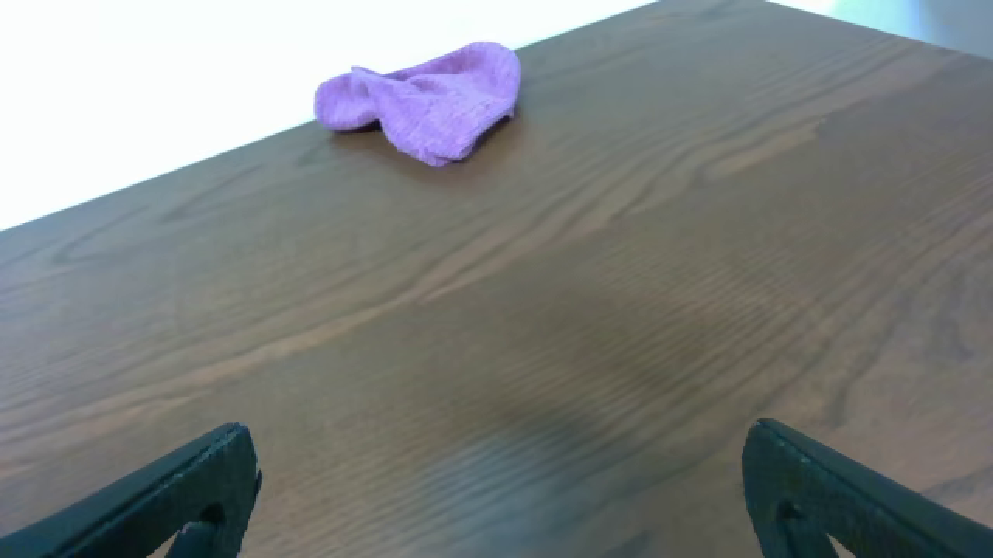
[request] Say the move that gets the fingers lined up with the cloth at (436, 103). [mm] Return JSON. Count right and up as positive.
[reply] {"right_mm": -52, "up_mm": 26}
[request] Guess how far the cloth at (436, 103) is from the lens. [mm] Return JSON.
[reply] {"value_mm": 447}
